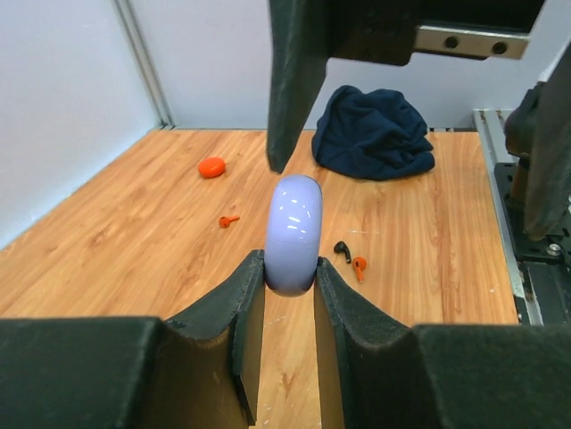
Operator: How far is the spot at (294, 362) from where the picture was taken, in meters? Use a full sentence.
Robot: Relative to the camera, the spot at (294, 362) sits at a depth of 0.332 meters.
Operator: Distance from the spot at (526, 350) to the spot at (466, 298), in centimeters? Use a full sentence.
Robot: Between the spot at (466, 298) and the spot at (526, 350), the distance is 37.3 centimeters.
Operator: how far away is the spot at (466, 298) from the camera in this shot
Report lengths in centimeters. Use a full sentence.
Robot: The distance from the camera to the spot at (466, 298) is 36.1 centimeters.
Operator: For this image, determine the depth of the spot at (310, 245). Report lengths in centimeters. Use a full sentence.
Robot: The spot at (310, 245) lies at roughly 12.2 centimeters from the camera.
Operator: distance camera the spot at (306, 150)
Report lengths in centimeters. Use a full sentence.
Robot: The depth of the spot at (306, 150) is 65.1 centimeters.
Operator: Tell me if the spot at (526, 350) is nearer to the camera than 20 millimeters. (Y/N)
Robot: N
